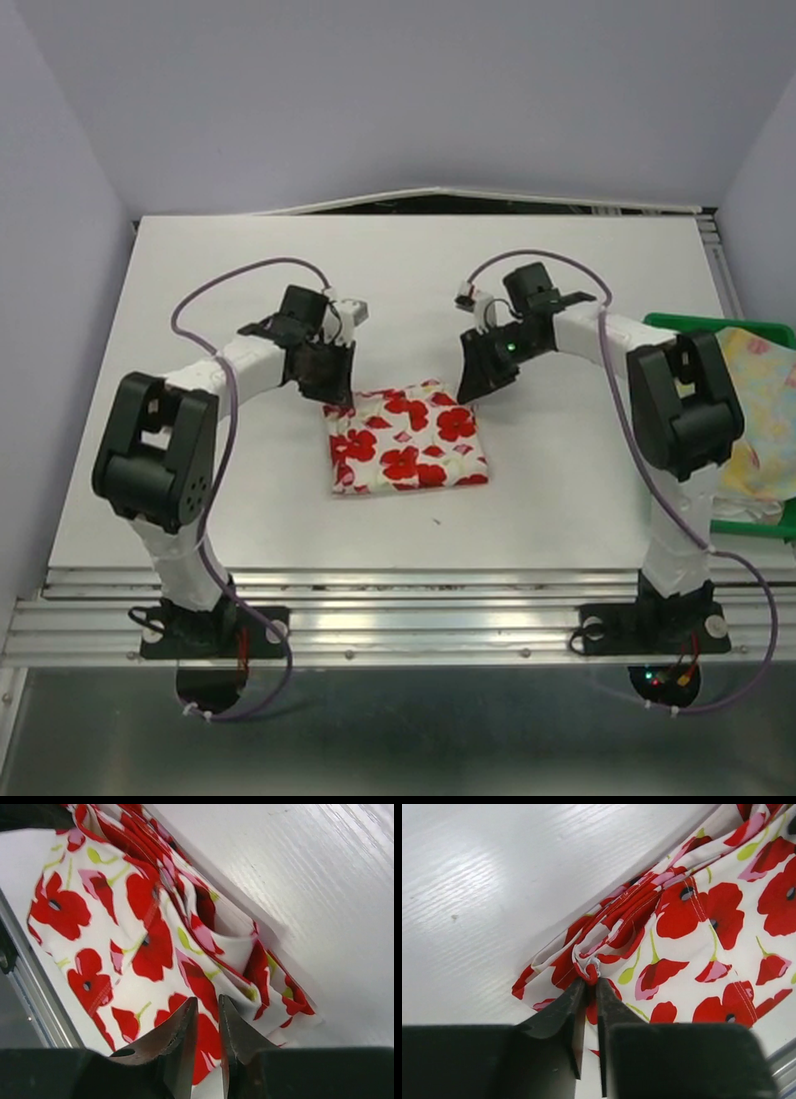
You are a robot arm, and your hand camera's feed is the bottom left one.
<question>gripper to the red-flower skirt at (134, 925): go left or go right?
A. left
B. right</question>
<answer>A.</answer>
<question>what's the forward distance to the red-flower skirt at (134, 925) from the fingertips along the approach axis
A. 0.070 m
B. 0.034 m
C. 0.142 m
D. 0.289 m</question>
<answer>A.</answer>
